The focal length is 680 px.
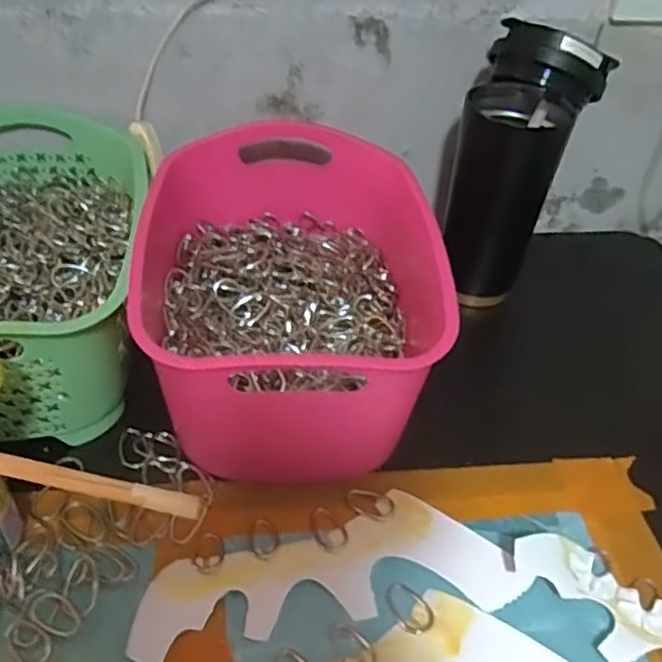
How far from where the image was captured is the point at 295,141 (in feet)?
1.828

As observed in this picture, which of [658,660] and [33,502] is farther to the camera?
[33,502]

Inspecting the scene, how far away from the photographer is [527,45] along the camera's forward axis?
0.507 metres

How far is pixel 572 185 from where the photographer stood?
682 mm

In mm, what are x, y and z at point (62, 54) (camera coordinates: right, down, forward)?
(-209, -214, 530)

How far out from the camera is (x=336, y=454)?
0.426 m

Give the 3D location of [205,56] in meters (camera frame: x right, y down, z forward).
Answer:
(-0.100, -0.218, 0.546)

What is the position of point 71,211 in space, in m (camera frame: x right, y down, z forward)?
(-0.206, -0.094, 0.536)

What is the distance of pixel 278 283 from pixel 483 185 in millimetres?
182

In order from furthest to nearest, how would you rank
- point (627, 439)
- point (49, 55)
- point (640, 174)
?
point (640, 174)
point (627, 439)
point (49, 55)

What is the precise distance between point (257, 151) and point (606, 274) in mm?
354

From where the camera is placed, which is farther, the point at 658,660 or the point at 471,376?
the point at 471,376

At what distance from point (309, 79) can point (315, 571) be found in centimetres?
39.0

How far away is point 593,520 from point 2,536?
0.364 metres

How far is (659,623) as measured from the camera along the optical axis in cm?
39.3

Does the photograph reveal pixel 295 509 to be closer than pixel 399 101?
Yes

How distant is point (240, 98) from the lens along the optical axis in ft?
1.874

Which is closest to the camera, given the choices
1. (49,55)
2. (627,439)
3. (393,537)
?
(393,537)

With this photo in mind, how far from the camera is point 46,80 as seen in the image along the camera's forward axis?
0.538 meters

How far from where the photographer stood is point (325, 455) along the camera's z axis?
0.424 metres

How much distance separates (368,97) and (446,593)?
40.4 centimetres

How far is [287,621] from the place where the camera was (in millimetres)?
379

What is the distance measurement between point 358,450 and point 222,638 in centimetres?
13.6
